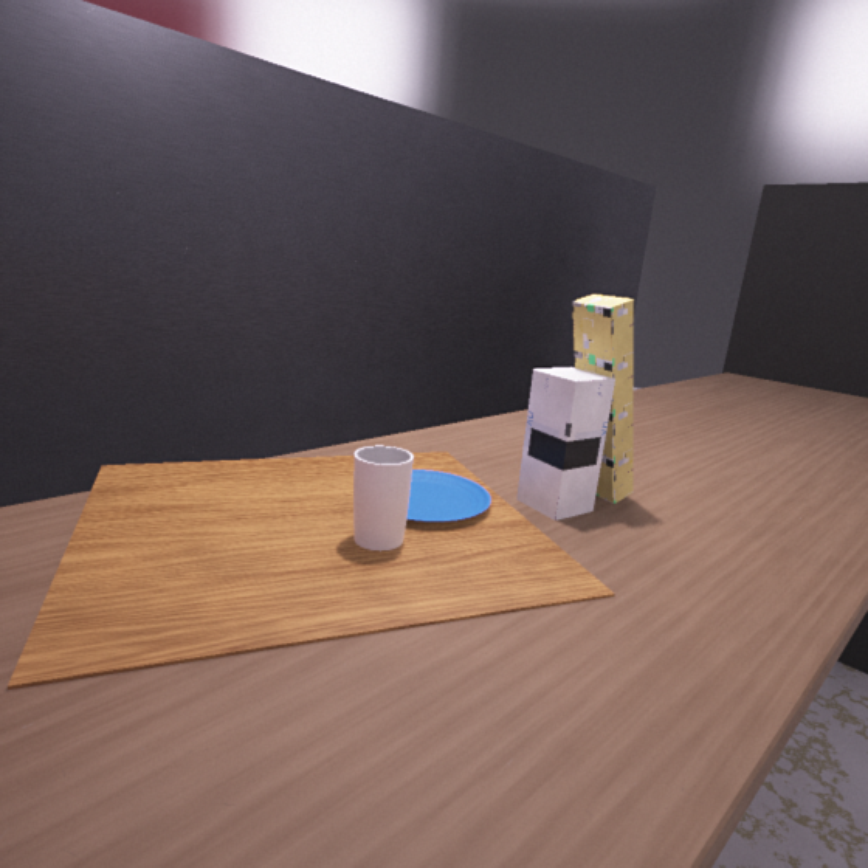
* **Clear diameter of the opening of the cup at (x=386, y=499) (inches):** 1.7 inches
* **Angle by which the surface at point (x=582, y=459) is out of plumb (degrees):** 0°
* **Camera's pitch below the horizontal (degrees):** 16°
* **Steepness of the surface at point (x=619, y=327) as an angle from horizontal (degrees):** 89°
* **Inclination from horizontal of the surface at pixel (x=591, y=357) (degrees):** 75°
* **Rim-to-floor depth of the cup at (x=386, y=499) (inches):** 2.7 inches
